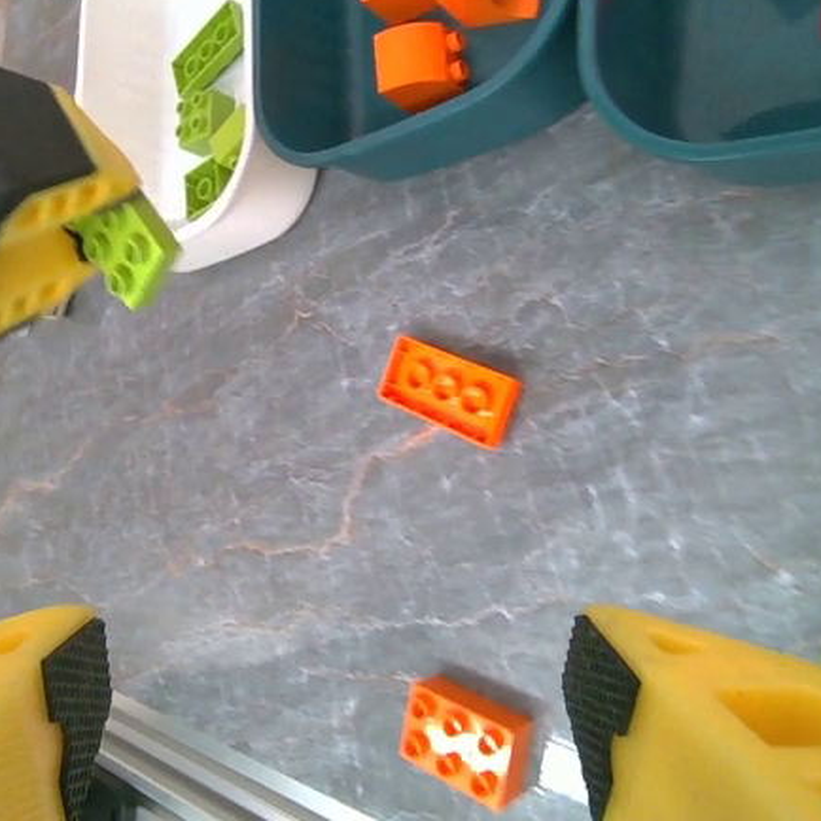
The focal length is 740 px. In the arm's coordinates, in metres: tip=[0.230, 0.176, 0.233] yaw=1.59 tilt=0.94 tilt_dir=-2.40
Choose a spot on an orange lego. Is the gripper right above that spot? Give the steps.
Orange lego: pixel (441, 386)
Spot straight below the gripper: (761, 557)
Offset right in the image ≈ -0.120 m
Offset up in the image ≈ 0.071 m
Image right, in the arm's axes = (cos(yaw), sin(yaw)) = (cos(1.59), sin(1.59)) = (-0.019, 1.000)
Image up, in the arm's axes = (-sin(yaw), cos(yaw)) = (-1.000, -0.019)
Move = offset right × image right + offset up × image up = -0.120 × (-0.019, 1.000) + 0.071 × (-1.000, -0.019) = (-0.069, -0.121) m
Target = tip + move = (0.230, 0.176) + (-0.069, -0.121) = (0.161, 0.055) m
Distance to move = √((-0.069)² + (-0.121)²) = 0.139 m
Lined up (within 0.02 m)? 0.139 ≥ 0.02, so no
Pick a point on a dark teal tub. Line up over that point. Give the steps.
Dark teal tub: pixel (322, 112)
Spot straight below the gripper: (761, 557)
Offset right in the image ≈ -0.177 m
Offset up in the image ≈ 0.221 m
Image right, in the arm's axes = (cos(yaw), sin(yaw)) = (cos(1.59), sin(1.59)) = (-0.019, 1.000)
Image up, in the arm's axes = (-sin(yaw), cos(yaw)) = (-1.000, -0.019)
Move = offset right × image right + offset up × image up = -0.177 × (-0.019, 1.000) + 0.221 × (-1.000, -0.019) = (-0.218, -0.181) m
Target = tip + move = (0.230, 0.176) + (-0.218, -0.181) = (0.012, -0.005) m
Distance to move = √((-0.218)² + (-0.181)²) = 0.283 m
Lined up before the move (within 0.02 m)? 0.283 ≥ 0.02, so no
